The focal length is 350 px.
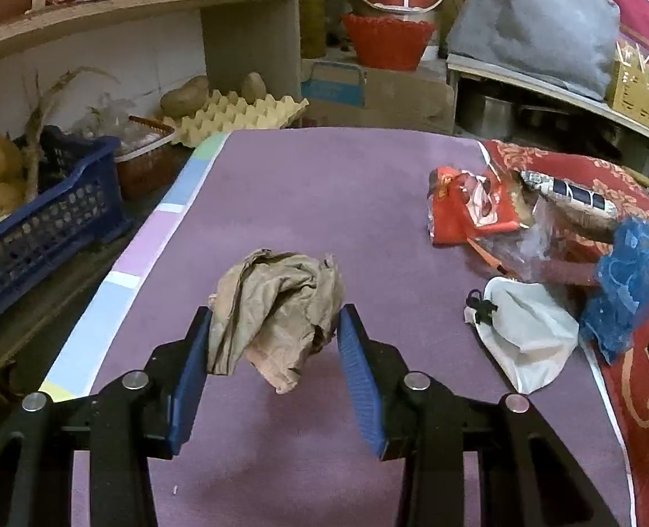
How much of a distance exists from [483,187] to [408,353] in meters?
0.139

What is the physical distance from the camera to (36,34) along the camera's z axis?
0.209m

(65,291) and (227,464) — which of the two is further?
(65,291)

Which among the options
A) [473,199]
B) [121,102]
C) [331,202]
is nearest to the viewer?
[473,199]

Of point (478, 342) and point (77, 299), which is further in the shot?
point (77, 299)

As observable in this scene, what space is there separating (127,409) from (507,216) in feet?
0.825

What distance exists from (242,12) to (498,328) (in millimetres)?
813

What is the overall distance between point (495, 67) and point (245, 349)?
94.2cm

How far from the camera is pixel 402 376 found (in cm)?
8.3

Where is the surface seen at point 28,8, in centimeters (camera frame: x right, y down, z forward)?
(-31.5, -27.5, 19.5)

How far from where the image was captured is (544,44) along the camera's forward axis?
62.8 centimetres

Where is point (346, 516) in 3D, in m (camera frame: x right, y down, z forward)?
(0.015, 0.119, 0.132)

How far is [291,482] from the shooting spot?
0.144m

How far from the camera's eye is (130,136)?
0.418 metres

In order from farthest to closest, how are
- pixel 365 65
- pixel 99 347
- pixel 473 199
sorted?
pixel 365 65 → pixel 473 199 → pixel 99 347

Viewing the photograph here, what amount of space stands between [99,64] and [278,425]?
2.180 ft

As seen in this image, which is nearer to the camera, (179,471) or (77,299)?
(179,471)

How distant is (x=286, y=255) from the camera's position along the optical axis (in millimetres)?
121

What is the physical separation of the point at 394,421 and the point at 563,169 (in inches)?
19.72

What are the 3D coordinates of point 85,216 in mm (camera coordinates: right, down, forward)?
(-282, -51, 340)

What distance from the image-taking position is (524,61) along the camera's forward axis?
0.703 metres

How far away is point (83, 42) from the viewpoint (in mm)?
415

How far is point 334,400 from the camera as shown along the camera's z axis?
0.180 m
